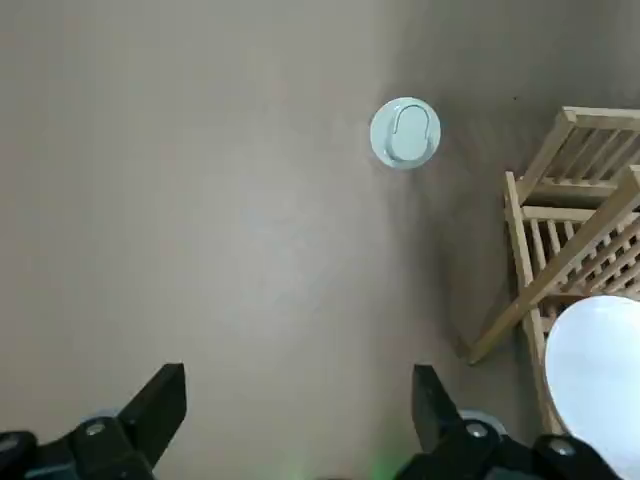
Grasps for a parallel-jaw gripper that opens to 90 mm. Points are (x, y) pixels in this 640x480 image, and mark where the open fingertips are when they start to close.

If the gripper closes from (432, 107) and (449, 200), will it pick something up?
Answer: No

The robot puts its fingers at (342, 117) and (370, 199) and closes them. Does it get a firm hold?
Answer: No

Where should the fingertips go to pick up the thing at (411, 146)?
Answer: [[395, 87], [414, 179]]

